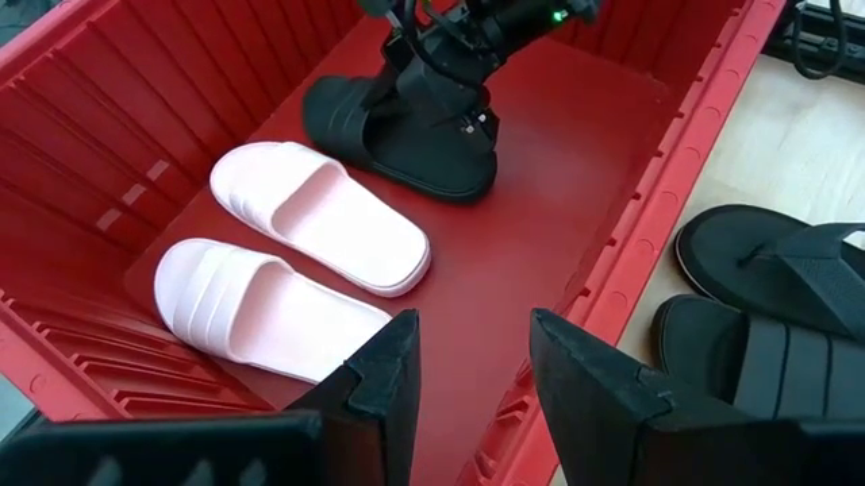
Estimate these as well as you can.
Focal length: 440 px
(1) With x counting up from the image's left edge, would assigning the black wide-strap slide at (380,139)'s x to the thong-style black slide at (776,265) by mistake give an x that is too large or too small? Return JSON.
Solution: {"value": "too small"}
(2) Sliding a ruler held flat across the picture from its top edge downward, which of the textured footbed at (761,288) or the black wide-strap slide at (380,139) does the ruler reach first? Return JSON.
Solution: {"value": "the black wide-strap slide"}
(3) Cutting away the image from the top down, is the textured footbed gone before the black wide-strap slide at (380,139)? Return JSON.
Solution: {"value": "no"}
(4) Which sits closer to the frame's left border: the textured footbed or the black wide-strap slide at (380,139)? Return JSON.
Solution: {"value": "the black wide-strap slide"}
